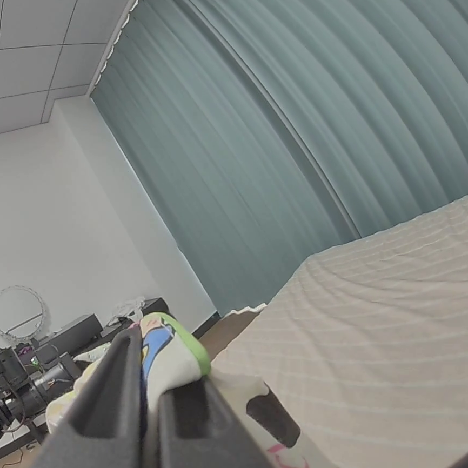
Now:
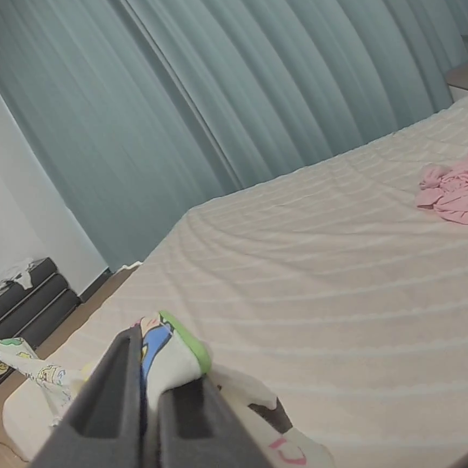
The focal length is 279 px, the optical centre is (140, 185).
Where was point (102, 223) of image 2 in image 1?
[215, 267]
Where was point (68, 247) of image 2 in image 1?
[180, 289]
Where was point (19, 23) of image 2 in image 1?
[136, 79]
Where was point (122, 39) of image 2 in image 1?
[239, 93]
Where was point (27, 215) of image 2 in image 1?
[143, 257]
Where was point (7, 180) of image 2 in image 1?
[126, 223]
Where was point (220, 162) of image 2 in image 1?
[338, 212]
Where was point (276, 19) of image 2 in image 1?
[386, 67]
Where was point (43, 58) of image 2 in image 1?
[161, 111]
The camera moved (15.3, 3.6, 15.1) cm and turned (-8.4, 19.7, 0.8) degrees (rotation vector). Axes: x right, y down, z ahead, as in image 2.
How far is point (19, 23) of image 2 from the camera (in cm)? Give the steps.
Same point in image 1: (136, 79)
Lens distortion: too large to triangulate
Depth by eye ~ 212.4 cm
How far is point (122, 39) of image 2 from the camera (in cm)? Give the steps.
Same point in image 1: (239, 93)
Lens distortion: too large to triangulate
Depth by eye ~ 170.7 cm
